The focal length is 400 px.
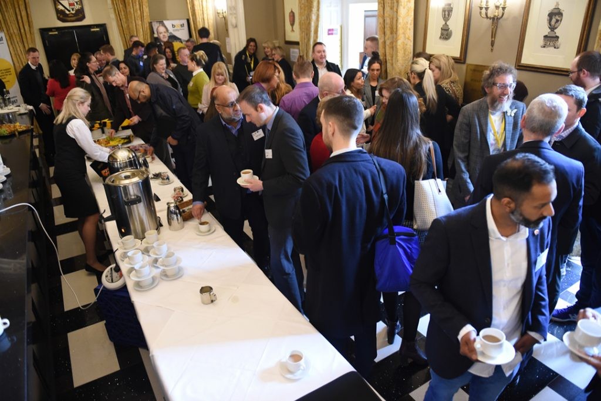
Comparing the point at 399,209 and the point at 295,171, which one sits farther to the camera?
the point at 295,171

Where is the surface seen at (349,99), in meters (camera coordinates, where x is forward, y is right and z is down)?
(1.58, 0.20, -0.40)

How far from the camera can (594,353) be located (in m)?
1.16

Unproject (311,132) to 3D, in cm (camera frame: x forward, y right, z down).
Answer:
(297, 9, -51)

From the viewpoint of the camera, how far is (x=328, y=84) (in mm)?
2850

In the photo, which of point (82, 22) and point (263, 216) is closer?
point (263, 216)

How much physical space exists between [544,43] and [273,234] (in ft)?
9.23

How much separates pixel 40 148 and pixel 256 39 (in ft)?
13.4

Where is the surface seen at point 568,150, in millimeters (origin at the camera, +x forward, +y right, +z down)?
(2141, 1448, -271)

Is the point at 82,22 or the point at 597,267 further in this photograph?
the point at 82,22

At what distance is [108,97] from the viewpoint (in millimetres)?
5352

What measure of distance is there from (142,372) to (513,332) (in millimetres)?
1937

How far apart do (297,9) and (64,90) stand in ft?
12.1

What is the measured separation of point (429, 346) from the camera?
1542mm

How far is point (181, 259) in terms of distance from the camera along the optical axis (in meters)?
2.06

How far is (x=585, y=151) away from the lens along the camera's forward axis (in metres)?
2.07

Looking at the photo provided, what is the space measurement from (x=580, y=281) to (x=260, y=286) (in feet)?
7.36

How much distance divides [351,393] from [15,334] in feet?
4.39

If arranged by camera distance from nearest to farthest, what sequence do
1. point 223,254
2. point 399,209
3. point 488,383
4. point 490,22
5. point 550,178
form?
point 550,178
point 488,383
point 399,209
point 223,254
point 490,22

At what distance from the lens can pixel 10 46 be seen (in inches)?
307

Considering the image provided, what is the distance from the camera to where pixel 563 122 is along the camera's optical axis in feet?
5.72

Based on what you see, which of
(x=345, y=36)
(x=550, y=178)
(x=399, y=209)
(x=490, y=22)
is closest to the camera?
(x=550, y=178)

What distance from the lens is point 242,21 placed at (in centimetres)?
724
